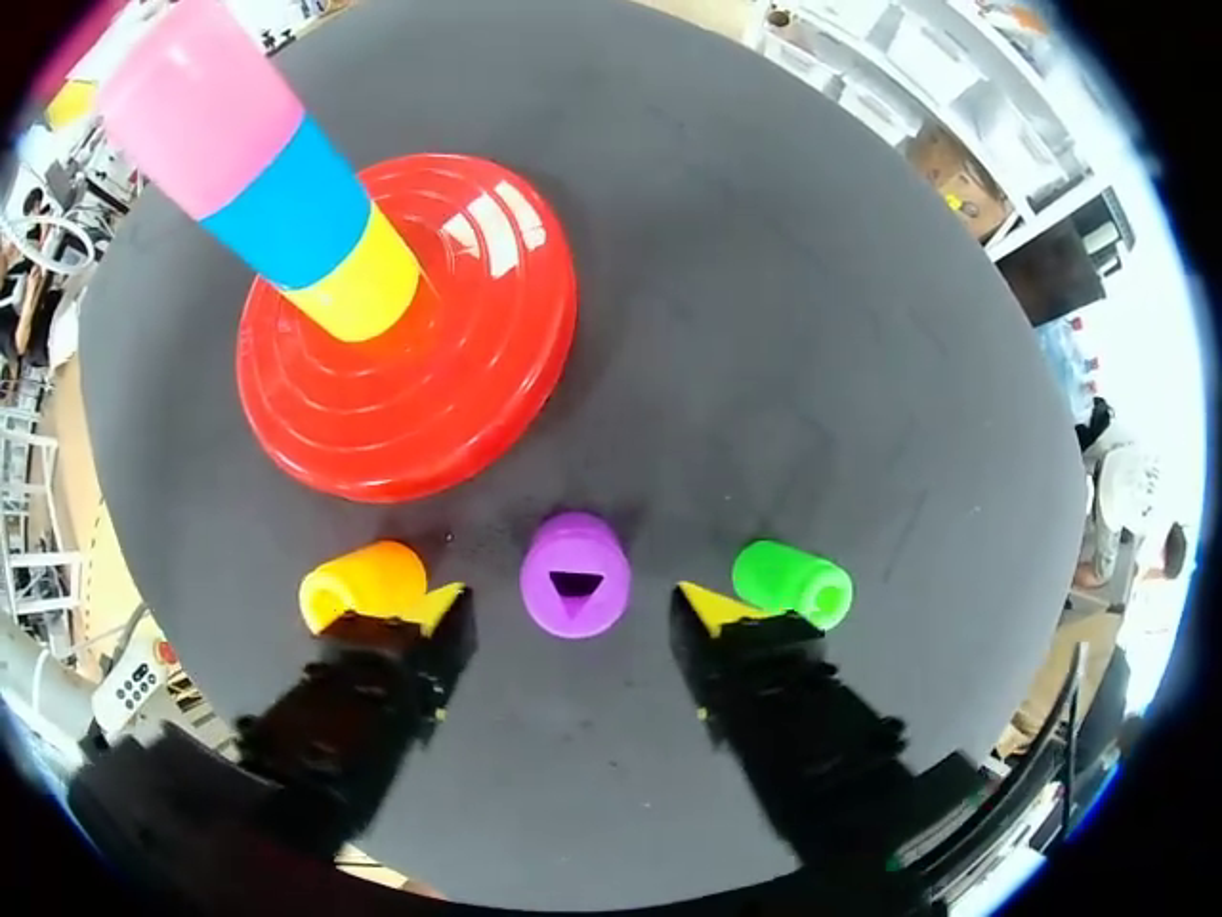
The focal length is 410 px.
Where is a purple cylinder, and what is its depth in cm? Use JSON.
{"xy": [575, 581], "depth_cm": 10.8}
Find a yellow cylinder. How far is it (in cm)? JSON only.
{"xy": [375, 581], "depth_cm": 11.7}
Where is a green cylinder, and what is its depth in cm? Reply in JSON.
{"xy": [778, 577], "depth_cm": 12.5}
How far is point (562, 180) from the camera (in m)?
0.175
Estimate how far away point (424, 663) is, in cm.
7.5
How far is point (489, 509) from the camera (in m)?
0.158
